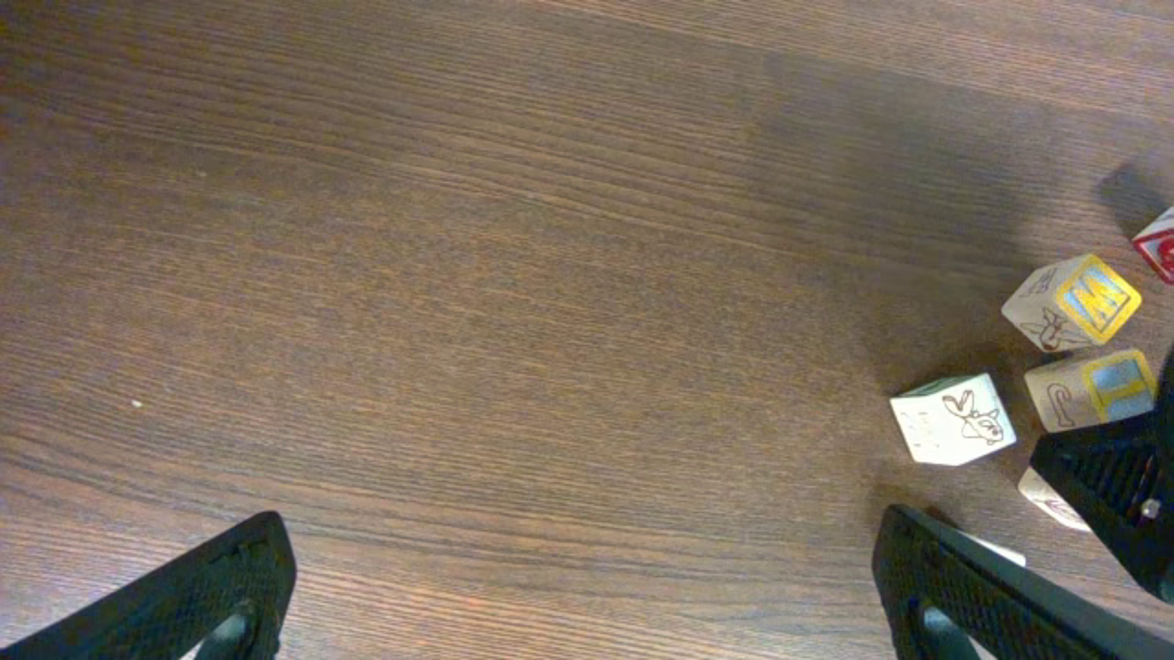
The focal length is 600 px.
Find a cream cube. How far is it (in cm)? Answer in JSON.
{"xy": [951, 415], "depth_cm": 24.4}
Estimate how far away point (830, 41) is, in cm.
30.3
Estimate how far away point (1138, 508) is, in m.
0.199
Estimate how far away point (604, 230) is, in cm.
28.1
